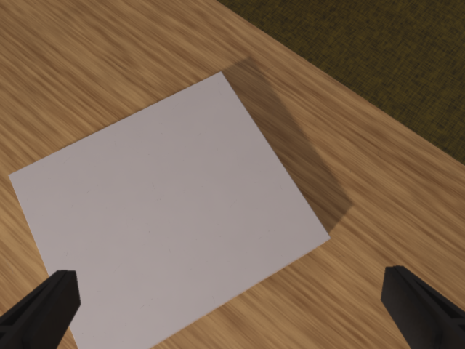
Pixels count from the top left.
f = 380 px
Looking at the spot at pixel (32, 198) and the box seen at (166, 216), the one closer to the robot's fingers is the box seen at (166, 216).
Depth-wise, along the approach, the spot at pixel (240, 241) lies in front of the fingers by 6 inches.
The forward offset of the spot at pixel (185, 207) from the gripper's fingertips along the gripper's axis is 7 inches.
